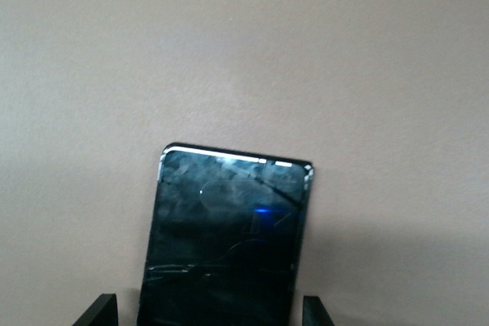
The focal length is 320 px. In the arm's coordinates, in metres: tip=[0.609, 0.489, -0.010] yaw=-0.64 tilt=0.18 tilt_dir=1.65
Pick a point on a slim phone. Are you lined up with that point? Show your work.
Slim phone: at (224, 262)
Spot straight below the gripper: (213, 303)
Gap right in the picture ≈ 0.008 m
Gap up in the picture ≈ 0.023 m
Picture right, in the arm's axes = (cos(yaw), sin(yaw)) = (cos(-0.64), sin(-0.64)) = (0.802, -0.597)
Picture up, in the arm's axes = (-sin(yaw), cos(yaw)) = (0.597, 0.802)
Move = gap right * picture right + gap up * picture up = 0.008 * (0.802, -0.597) + 0.023 * (0.597, 0.802) = (0.020, 0.014) m
Target = tip + move = (0.609, 0.489) + (0.020, 0.014) = (0.629, 0.503) m
Distance to move = sqrt(0.020^2 + 0.014^2) = 0.024 m
Lined up (within 0.02 m)? 0.024 >= 0.02, so no
